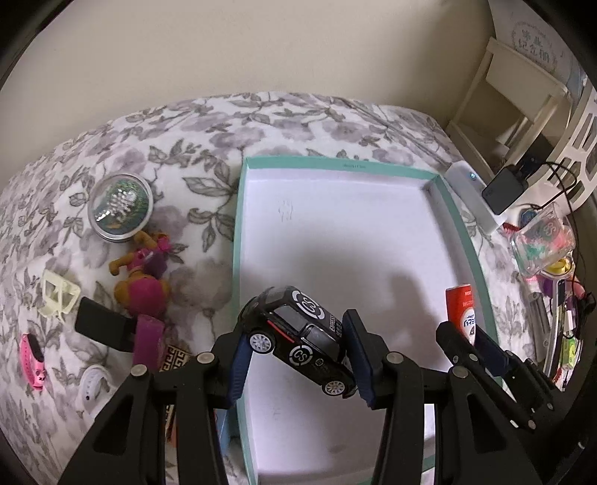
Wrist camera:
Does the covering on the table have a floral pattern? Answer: Yes, it is printed with flowers and leaves.
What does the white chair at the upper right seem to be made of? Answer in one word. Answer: Plastic
In this image, which is closer: the toy car at (299, 336) or the box at (239, 223)? Answer: The toy car.
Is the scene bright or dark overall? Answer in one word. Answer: Bright
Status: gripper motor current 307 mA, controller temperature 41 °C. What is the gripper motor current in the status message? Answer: 307 mA
what depth is the point at (247, 197) at Answer: 21.6 cm.
